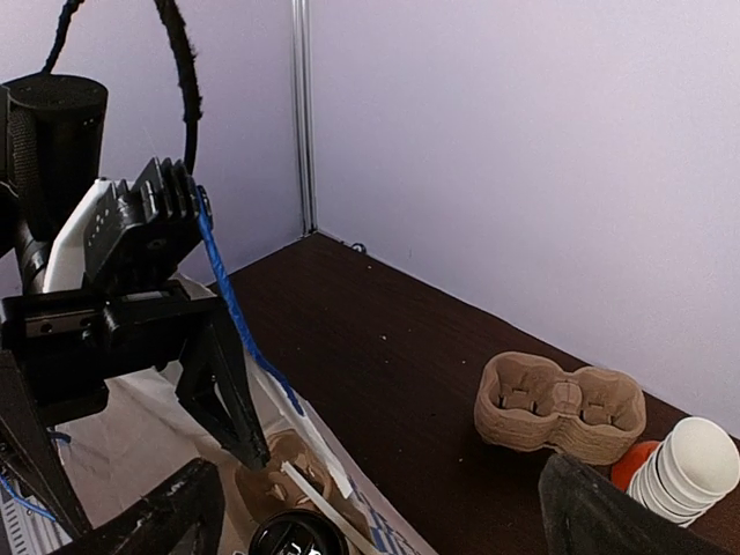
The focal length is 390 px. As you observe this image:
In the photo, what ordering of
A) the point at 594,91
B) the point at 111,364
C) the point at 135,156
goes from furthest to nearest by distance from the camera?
1. the point at 135,156
2. the point at 594,91
3. the point at 111,364

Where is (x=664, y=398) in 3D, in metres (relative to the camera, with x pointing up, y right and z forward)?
(-0.210, 0.488, 0.518)

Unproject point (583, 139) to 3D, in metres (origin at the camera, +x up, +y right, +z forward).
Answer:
(0.192, 0.294, 0.482)

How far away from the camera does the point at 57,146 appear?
13.7cm

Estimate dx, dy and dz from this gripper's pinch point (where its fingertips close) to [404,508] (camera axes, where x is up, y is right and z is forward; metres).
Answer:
(-0.219, 0.031, 0.312)

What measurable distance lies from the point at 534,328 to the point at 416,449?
32.4cm

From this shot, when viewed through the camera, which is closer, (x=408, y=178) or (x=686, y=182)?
(x=686, y=182)

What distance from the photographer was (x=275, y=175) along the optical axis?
0.873 m

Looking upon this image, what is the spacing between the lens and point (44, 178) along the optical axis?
0.142 meters

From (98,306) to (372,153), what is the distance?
2.246 feet

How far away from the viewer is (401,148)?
715 millimetres

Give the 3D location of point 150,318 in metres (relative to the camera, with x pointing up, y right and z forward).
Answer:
(-0.020, -0.100, 0.155)

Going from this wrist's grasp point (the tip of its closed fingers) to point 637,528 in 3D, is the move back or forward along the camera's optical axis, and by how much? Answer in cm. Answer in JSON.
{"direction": "back", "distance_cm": 4.1}

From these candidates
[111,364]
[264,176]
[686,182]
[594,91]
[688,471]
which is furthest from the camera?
[264,176]

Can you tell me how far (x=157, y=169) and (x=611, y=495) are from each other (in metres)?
0.151

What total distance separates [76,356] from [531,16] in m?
0.627

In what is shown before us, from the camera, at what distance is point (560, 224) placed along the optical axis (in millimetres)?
559

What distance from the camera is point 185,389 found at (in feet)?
0.650

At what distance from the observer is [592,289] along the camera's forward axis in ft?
1.829

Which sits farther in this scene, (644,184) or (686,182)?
(644,184)

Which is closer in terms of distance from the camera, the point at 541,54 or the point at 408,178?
the point at 541,54

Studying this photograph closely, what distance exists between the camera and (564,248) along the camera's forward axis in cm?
56.7

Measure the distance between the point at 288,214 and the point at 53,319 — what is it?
848mm

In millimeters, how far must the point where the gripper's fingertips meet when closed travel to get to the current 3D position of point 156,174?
113

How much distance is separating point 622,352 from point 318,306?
1.781 ft

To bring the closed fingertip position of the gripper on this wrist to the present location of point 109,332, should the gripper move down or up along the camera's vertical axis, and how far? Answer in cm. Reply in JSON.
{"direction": "up", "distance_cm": 3.0}

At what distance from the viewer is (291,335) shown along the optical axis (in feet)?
2.134
